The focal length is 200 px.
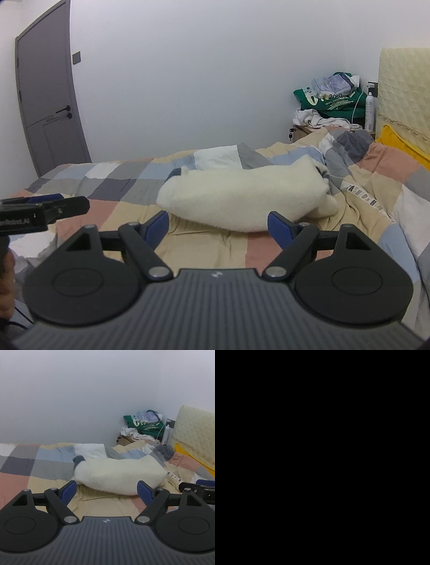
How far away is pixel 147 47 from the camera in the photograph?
111.1cm

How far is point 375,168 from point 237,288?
557 millimetres

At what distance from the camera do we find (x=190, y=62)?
1.168 metres

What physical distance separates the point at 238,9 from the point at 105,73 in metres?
1.043

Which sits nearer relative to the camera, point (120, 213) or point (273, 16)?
point (120, 213)

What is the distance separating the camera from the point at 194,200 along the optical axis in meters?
0.422

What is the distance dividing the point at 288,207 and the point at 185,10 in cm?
133.8

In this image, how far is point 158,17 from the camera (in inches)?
40.18

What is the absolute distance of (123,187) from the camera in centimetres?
62.1

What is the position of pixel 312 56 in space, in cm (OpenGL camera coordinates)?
(64.0, 78.0, -111.4)

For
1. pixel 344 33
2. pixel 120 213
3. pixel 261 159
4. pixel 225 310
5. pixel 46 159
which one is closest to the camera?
pixel 225 310

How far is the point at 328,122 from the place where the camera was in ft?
3.085

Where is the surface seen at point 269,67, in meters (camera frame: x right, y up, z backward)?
(0.328, 0.673, -1.171)

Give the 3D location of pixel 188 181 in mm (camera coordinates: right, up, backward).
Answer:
(-77, -27, -486)

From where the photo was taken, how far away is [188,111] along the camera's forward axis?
1.306 metres

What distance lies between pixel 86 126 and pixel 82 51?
24.42 inches

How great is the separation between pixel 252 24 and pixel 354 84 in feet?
2.574

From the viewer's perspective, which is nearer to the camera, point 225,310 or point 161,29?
point 225,310

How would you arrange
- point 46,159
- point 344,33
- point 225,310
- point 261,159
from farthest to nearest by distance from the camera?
point 46,159, point 344,33, point 261,159, point 225,310

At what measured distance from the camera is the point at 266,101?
4.167 ft

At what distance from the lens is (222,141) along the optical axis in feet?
4.562

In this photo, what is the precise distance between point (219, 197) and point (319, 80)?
1182mm

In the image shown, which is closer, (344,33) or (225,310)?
(225,310)
